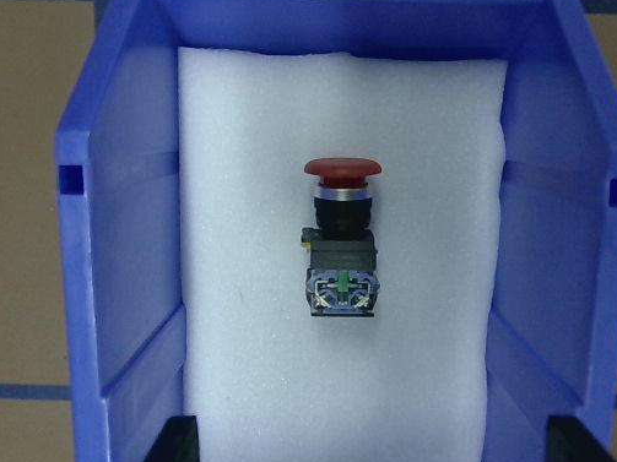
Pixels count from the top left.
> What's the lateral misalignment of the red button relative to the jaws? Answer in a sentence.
The left-right offset of the red button with respect to the end effector is 0.9 centimeters left.
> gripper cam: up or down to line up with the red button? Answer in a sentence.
In this camera frame, the fingers aim at the red button once they move up.
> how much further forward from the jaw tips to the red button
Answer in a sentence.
Looking down the gripper's axis, the fingertips are behind the red button by 11.4 centimeters.
